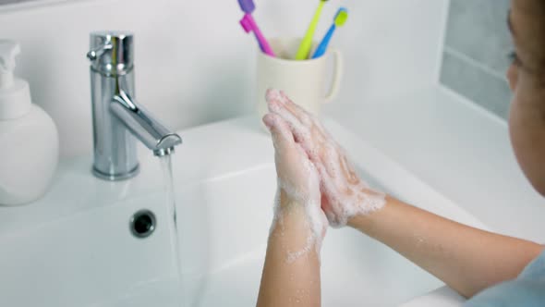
1. How far into the scene is the chrome faucet at (120,109), counting from the camera?
A: 0.77m
B: 1.28m
B: 1.28m
2. How far is the point at (63,30) from me, looking through this camera?
A: 0.72m
B: 1.33m
B: 1.33m
3. Report the depth value at the white ceramic mug at (297,76).
A: 0.43m
B: 0.94m
C: 1.38m
D: 0.63m
C: 1.38m
4. What's the length of the vector from the toothbrush at (331,31) to the white ceramic mug at (297,76)?
A: 0.07m
B: 0.14m
C: 0.03m
A: 0.07m
5. how far away is the toothbrush at (331,31) from the camera in this shot
A: 6.09m
B: 2.91m
C: 12.76m
D: 1.39m
D: 1.39m
